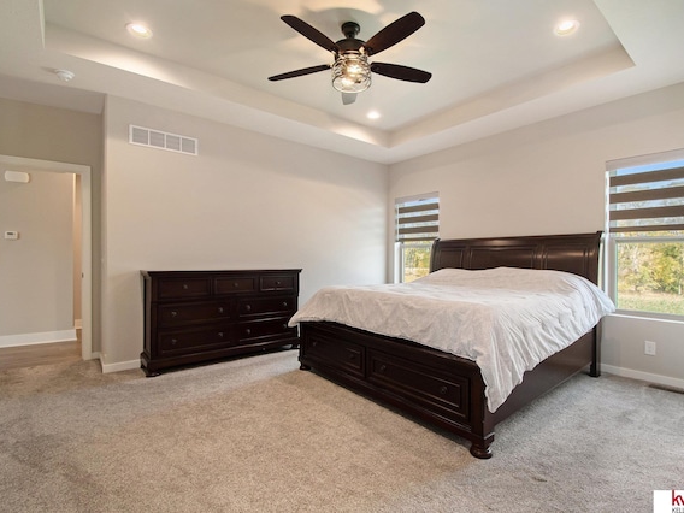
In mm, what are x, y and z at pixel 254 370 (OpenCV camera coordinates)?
(-886, 1167, 3599)

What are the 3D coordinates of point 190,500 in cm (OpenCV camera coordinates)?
(-72, 116, 168)

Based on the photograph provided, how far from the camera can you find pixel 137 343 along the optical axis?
12.4 feet

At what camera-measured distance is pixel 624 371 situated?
3353 millimetres

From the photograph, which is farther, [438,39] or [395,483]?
[438,39]

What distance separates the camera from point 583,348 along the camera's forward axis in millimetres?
3159

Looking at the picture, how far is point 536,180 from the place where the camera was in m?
4.03

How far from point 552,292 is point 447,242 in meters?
1.91

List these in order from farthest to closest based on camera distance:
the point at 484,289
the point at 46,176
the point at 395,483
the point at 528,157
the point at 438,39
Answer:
the point at 46,176 → the point at 528,157 → the point at 484,289 → the point at 438,39 → the point at 395,483

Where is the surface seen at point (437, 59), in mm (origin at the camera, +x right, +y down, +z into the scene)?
(891, -1819, 3174)

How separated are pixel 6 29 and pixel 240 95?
5.74 ft

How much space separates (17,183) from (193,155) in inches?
109

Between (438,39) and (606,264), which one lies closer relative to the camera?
(438,39)

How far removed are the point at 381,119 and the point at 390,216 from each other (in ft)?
5.86

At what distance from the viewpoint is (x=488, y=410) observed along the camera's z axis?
78.8 inches

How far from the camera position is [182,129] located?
13.0 feet

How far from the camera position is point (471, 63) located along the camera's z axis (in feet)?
10.5

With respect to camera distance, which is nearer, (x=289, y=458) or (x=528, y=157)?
(x=289, y=458)

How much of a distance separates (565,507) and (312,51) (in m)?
3.61

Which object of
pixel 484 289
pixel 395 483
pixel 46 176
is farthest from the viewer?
pixel 46 176

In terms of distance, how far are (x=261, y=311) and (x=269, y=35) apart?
2793 mm

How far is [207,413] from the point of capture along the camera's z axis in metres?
2.61

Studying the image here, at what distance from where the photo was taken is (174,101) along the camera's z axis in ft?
12.1
